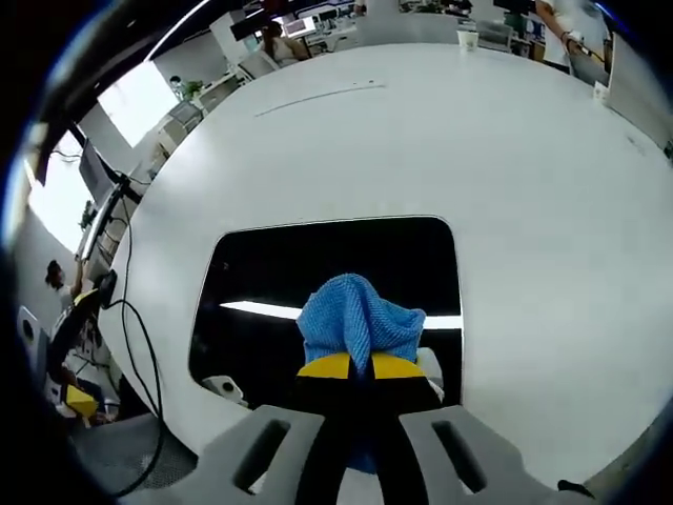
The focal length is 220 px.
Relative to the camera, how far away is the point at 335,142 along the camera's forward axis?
25.5 centimetres

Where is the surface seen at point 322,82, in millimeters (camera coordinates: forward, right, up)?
(419, -64, 427)

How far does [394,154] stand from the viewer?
21.7cm

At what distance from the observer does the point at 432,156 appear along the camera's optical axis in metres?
0.204

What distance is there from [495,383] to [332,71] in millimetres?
730

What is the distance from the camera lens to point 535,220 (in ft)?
0.467

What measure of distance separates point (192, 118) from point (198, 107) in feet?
0.951

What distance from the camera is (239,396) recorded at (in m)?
0.133

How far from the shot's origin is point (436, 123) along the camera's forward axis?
233 mm

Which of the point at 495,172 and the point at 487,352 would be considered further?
the point at 495,172

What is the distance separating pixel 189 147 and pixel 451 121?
0.686 m

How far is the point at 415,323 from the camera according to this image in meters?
0.111

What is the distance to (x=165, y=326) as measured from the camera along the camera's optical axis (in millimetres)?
190

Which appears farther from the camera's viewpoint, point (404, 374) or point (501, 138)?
point (501, 138)

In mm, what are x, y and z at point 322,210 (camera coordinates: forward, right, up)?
(201, -24, 42)

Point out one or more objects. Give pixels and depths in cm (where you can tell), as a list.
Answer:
- dark rectangular mirror (326, 268)
- white table (421, 137): 22.3 cm
- crumpled blue cleaning cloth (358, 319): 10.8 cm
- white cup (468, 38)

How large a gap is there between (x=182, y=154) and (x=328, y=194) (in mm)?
620

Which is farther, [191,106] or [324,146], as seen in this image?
[191,106]
